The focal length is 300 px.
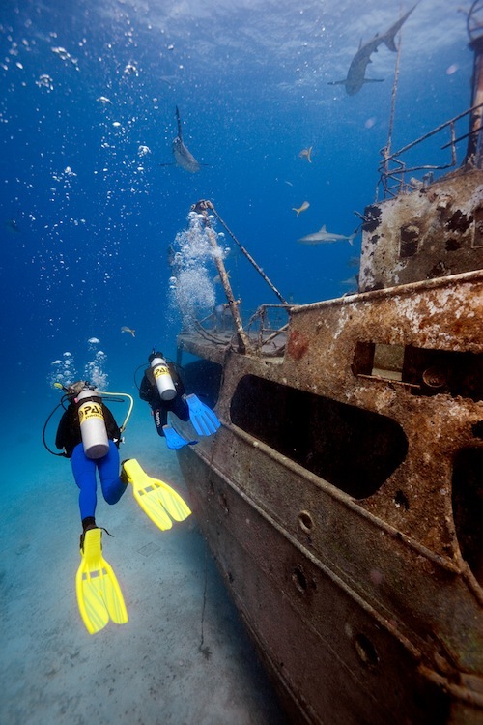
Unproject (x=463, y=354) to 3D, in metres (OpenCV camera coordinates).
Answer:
(1.36, -0.05, 1.82)

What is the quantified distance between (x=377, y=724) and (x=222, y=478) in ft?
7.80

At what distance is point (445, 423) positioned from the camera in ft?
5.83

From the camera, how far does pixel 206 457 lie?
4430 millimetres

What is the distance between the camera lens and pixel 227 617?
5.02 m

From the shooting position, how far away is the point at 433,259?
344 cm

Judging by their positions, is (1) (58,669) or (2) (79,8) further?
(2) (79,8)

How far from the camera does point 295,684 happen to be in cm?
291

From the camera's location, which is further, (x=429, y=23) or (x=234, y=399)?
(x=429, y=23)

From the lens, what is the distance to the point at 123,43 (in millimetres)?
22266

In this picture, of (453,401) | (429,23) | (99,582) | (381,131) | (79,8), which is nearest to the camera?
(453,401)

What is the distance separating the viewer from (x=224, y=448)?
13.1ft

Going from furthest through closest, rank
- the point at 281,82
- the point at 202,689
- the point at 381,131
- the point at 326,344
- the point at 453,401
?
the point at 381,131, the point at 281,82, the point at 202,689, the point at 326,344, the point at 453,401

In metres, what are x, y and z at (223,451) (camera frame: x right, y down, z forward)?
(-0.24, 1.21, 4.00)

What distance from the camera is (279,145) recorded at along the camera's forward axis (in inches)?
2645

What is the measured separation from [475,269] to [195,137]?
2621 inches

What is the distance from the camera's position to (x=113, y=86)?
28.7 metres

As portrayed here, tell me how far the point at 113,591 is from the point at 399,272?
4844 mm

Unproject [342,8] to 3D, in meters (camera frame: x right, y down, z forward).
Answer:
(7.07, -24.80, 20.77)

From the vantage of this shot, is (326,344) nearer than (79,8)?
Yes

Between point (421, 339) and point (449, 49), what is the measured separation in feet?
134

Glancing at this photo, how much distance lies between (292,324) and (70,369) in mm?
87044

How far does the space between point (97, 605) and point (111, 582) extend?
0.69ft
